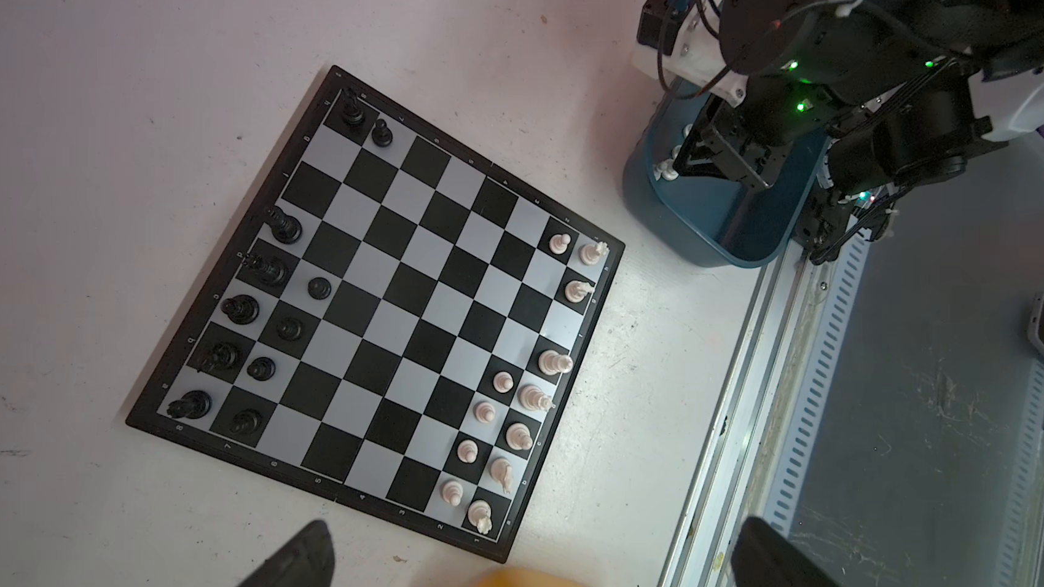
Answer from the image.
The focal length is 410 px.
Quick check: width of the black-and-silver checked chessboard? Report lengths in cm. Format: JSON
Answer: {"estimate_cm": 28.1}
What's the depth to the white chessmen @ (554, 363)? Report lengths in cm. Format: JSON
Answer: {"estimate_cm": 32.9}
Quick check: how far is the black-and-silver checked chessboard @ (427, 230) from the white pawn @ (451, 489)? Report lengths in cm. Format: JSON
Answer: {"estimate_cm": 19.2}
